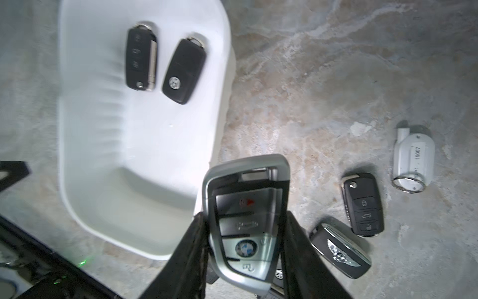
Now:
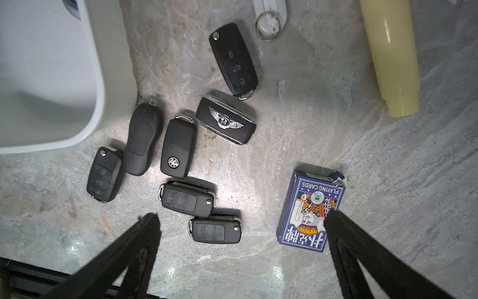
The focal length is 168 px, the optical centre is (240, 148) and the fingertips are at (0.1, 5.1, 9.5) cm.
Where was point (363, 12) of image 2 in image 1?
out of view
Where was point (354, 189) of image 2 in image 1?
out of view
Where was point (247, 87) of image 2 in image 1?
[372, 232]
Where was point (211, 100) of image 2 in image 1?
[332, 234]
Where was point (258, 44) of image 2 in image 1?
[388, 189]
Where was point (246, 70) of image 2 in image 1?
[376, 220]
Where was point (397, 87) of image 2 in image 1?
out of view
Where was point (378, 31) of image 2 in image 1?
out of view
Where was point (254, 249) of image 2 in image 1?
out of view
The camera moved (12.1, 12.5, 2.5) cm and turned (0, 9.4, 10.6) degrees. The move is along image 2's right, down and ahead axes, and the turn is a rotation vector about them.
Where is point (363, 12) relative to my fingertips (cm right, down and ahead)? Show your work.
Same point in image 1: out of view, so can't triangulate
Estimated depth ≈ 17.3 cm
Right of the camera ≈ 12.6 cm
Down from the camera ≈ -13.1 cm
Offset = (right, down, depth) − fingertips = (12.6, -13.1, 17.3) − (0.1, 5.1, 9.5) = (12.5, -18.2, 7.8) cm
Is that point where the fingertips would close? no
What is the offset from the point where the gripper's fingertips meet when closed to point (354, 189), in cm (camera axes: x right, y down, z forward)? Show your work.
Same point in image 1: out of view, so can't triangulate
Estimated depth ≈ 22.3 cm
Right of the camera ≈ 15.0 cm
Down from the camera ≈ 5.1 cm
Offset = (right, down, depth) − fingertips = (15.0, 5.1, 22.3) − (0.1, 5.1, 9.5) = (14.9, 0.0, 12.8) cm
Is that point where the fingertips would close? no
